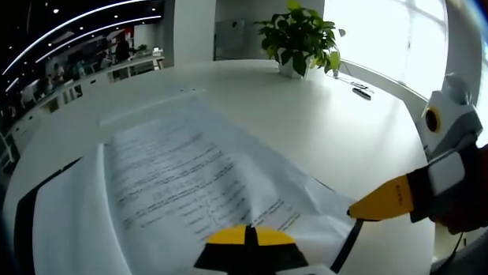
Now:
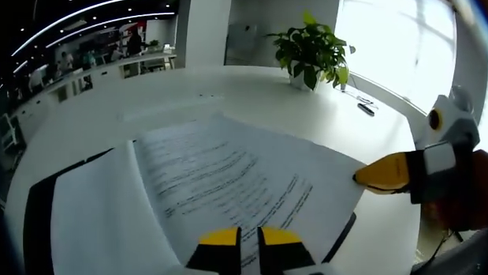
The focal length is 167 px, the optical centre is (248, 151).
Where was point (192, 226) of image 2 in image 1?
[151, 241]
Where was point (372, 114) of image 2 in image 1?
[368, 98]
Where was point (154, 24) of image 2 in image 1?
[141, 29]
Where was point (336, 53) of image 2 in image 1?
[325, 37]
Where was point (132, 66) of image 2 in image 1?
[122, 72]
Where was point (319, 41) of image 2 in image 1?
[306, 26]
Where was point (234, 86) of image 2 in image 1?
[218, 79]
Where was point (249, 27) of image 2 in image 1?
[236, 23]
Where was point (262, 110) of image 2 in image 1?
[246, 99]
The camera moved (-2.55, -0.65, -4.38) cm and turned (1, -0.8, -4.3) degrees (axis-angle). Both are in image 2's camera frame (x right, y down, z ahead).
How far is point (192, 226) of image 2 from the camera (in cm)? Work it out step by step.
Same point in image 1: (151, 241)
Lens distortion: too large to triangulate
Depth by eye ≈ 14.3 cm
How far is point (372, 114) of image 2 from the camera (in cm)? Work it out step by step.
Same point in image 1: (368, 98)
Lens distortion: too large to triangulate
Depth by eye ≈ 61.9 cm
